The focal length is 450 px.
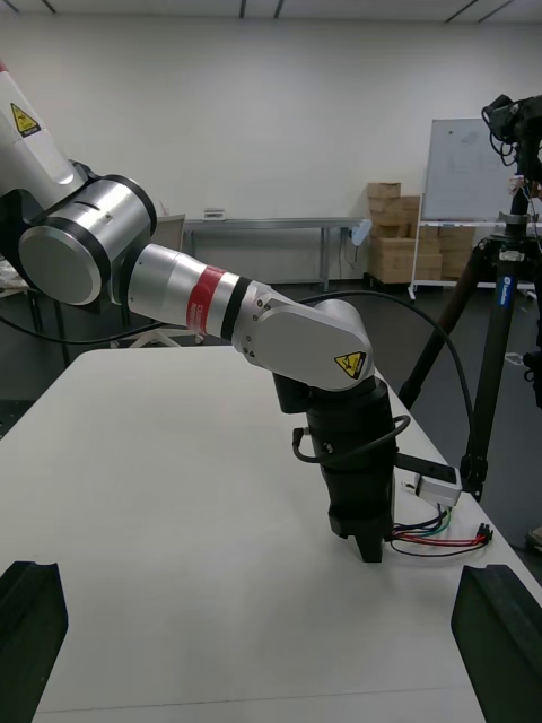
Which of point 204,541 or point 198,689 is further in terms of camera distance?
point 204,541

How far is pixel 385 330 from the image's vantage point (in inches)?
153.88

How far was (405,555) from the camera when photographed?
0.503 metres

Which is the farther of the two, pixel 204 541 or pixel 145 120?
pixel 145 120

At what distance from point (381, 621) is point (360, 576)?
5.6cm

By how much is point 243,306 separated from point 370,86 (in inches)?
206.33

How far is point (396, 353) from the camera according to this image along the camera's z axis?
337.9 cm

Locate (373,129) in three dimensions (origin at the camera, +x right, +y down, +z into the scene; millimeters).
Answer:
(1172, -2525, 4763)

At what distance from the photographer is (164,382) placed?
989 mm

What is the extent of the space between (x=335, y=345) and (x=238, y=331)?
88 millimetres

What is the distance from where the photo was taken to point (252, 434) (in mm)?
766

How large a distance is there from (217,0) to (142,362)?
456.7cm

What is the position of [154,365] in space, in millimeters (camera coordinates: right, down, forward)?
(-270, 7, 1085)

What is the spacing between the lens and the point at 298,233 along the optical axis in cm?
501.0

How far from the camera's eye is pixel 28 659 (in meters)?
0.080

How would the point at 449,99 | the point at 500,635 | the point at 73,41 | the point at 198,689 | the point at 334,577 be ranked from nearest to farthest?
the point at 500,635, the point at 198,689, the point at 334,577, the point at 73,41, the point at 449,99

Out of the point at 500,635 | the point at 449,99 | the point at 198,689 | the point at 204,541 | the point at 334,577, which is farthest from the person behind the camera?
the point at 449,99

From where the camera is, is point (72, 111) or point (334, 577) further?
point (72, 111)

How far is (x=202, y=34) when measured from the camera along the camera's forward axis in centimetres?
441.2

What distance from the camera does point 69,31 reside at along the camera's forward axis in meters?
4.330

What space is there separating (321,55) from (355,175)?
122.4cm

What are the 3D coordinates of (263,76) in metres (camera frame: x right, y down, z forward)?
(-0.011, -2.964, 4.547)

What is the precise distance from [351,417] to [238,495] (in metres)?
0.256
